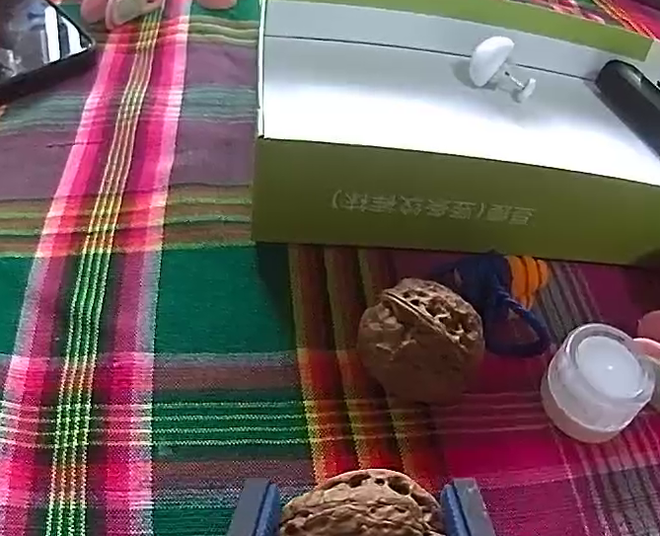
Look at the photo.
- Please verify whether the lens is less than 400 mm from the green box at <459, 205>. Return a boolean.
- true
- i need the depth for the white knob at <498, 62>
Tell me briefly.
- Somewhere near 250 mm.
- Can you tell me whether the spot at <388, 345> or the spot at <428, 178> is closer to the camera? Answer in a sentence.
- The spot at <388, 345> is in front.
- Which of the two, the white jar at <597, 383> or the spot at <391, 273>, is further from the camera? Answer in a sentence.
- I'd go with the spot at <391, 273>.
- Depth check: which is nearer the camera, the spot at <630, 388> or the spot at <171, 110>? Answer in a sentence.
- The spot at <630, 388> is nearer the lens.
- Are the camera and the spot at <334, 447> separated by more than 200 mm? Return a boolean.
- false
